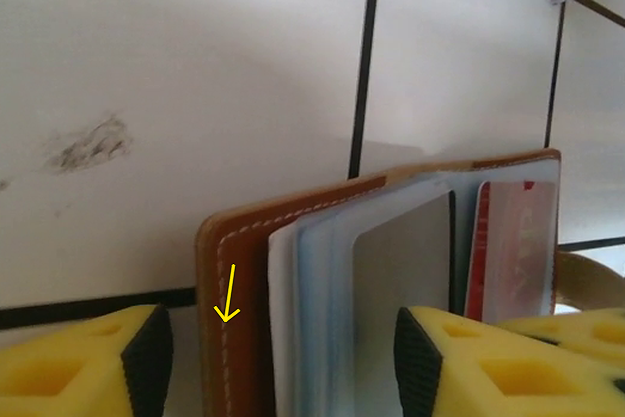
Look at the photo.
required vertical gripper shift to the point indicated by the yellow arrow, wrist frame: 15 millimetres up
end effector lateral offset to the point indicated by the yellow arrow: 9 millimetres left
